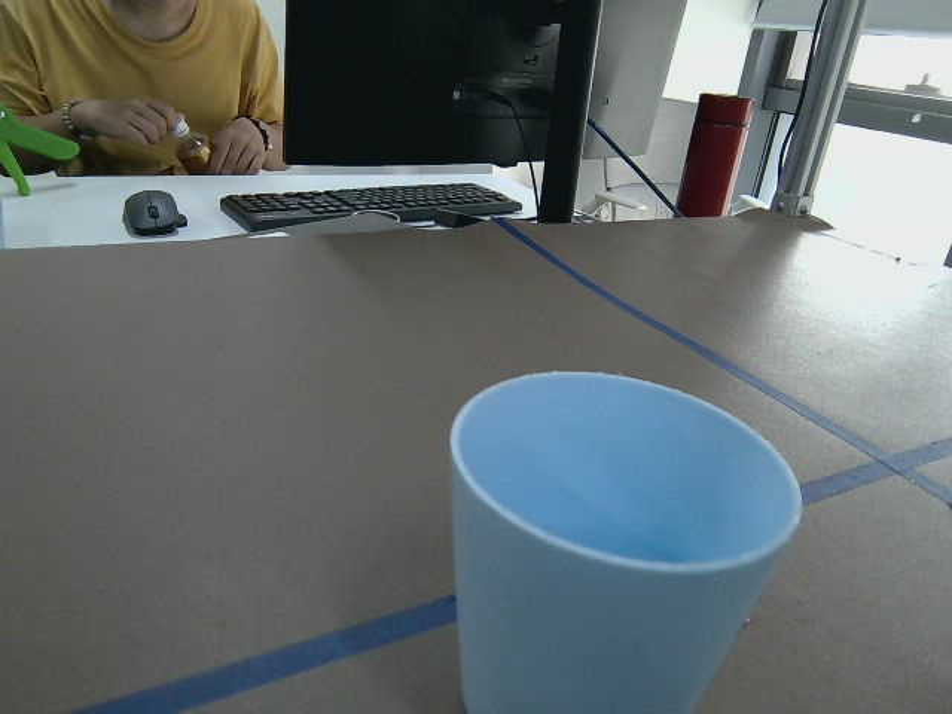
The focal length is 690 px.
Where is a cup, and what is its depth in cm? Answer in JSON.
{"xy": [626, 516], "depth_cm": 19.8}
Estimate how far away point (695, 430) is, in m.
0.18
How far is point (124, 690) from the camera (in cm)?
18.4
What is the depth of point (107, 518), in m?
0.24
